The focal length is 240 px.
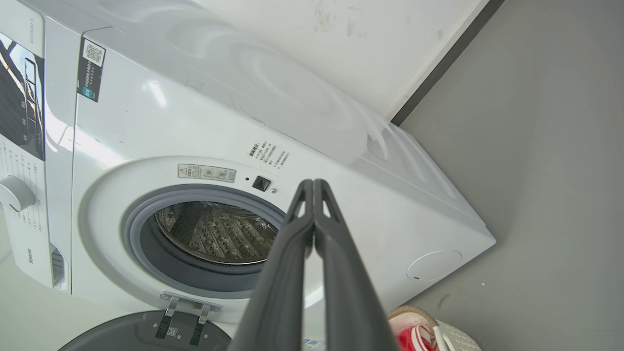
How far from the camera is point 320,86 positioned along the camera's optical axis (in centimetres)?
66.2

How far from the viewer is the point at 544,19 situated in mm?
580

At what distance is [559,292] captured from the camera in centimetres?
36.8

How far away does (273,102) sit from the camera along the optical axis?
1.205 ft

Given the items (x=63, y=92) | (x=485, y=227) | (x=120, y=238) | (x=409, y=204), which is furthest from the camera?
(x=485, y=227)

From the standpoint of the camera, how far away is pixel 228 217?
0.797m

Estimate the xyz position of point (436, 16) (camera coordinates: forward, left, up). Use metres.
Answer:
(0.754, -0.400, 0.497)

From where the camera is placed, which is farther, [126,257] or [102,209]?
[126,257]

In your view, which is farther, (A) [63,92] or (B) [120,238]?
(B) [120,238]

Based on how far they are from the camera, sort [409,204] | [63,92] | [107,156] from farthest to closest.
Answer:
[409,204] → [107,156] → [63,92]

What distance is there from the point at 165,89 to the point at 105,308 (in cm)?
60.4

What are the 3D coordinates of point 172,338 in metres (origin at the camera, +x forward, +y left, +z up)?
(0.514, 0.304, -0.365)

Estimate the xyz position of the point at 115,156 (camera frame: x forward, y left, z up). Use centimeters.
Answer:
(31.5, 25.9, 2.1)

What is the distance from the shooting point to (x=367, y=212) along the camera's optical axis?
1.281ft

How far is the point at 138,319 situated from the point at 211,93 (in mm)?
535

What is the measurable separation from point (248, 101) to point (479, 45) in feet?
2.695

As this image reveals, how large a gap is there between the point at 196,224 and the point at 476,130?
839 mm

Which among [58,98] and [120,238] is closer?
[58,98]

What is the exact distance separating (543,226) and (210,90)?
23.55 inches

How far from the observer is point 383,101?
3.011 feet

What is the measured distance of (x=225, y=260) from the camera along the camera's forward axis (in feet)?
2.149

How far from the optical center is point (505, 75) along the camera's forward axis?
62.7 cm

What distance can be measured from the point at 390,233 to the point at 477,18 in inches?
31.10
